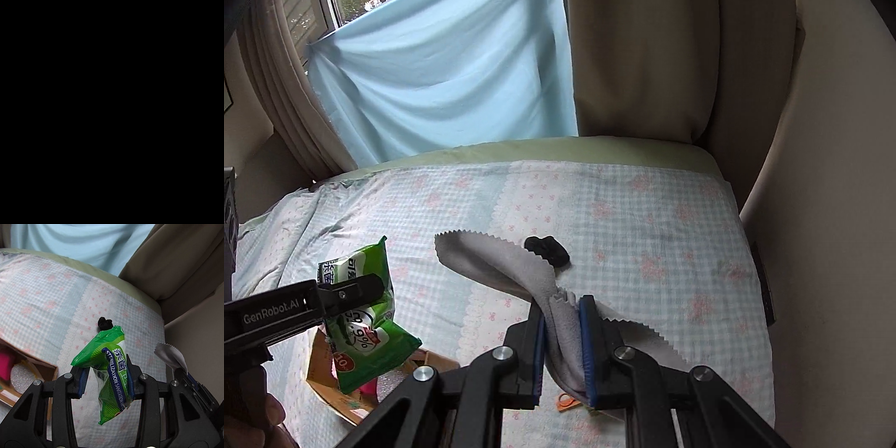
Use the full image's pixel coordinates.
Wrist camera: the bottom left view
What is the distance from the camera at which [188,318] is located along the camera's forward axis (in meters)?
0.65

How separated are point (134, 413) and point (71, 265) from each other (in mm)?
834

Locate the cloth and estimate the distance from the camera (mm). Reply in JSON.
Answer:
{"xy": [168, 354], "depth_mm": 153}

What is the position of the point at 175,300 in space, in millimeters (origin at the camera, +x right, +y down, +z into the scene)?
(471, -256, 654)

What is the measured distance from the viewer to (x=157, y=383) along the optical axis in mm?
73

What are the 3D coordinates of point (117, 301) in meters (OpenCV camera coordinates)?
(0.029, -0.180, 0.535)

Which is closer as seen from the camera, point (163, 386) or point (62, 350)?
point (163, 386)

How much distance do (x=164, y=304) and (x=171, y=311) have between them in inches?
3.28

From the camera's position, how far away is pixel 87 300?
45.9 cm

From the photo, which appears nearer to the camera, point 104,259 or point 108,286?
point 108,286

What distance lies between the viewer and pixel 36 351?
305 mm

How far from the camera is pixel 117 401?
81 millimetres

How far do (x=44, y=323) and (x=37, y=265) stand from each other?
15.30 inches

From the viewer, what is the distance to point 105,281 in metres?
0.55

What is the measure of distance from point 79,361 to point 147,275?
0.68 metres

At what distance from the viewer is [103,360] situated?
8.9cm

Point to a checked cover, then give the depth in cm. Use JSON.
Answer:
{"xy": [29, 292], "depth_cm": 34.0}

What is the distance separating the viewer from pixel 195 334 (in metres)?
0.55

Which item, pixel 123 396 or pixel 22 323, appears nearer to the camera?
pixel 123 396
